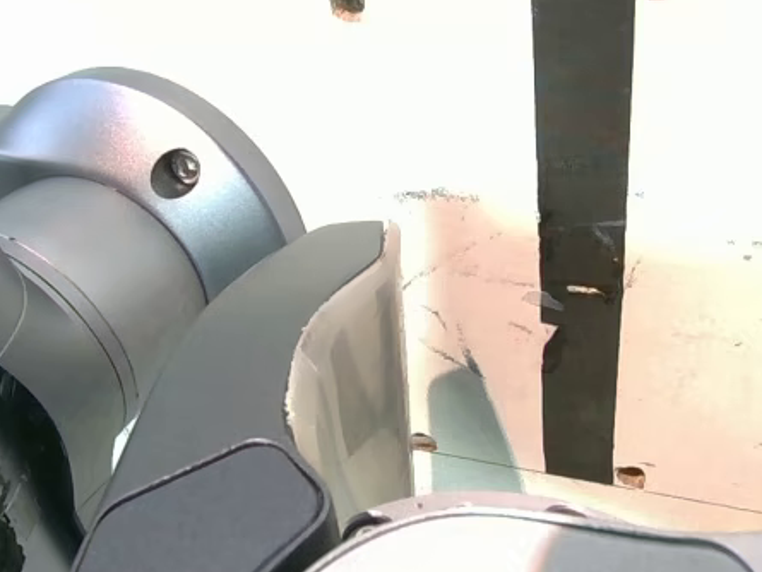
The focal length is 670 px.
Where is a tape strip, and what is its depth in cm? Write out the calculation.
Position in the image: (586, 189)
Edges: (538, 196), (626, 200)
Size in pixels = √((626 - 538)² + (200 - 196)²) = 88 px
True size ≈ 2.0 cm
Distance = focal length × true size / size in pixels = 670 × 2.0 / 88 = 15.2 cm
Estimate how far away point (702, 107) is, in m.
0.14
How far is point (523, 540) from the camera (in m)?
0.06
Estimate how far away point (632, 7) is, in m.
0.13
